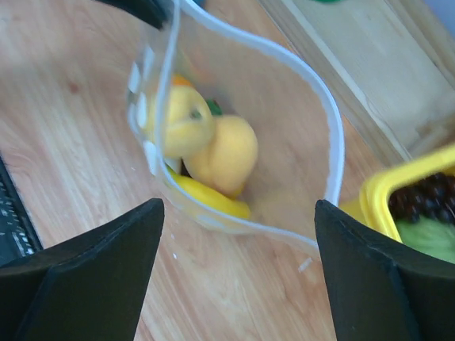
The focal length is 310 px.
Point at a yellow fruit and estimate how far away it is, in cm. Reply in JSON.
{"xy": [223, 165], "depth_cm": 30.1}
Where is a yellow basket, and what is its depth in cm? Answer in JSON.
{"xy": [453, 160], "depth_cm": 24.9}
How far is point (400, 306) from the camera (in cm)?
6.6
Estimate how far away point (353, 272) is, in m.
0.096
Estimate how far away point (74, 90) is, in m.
0.433
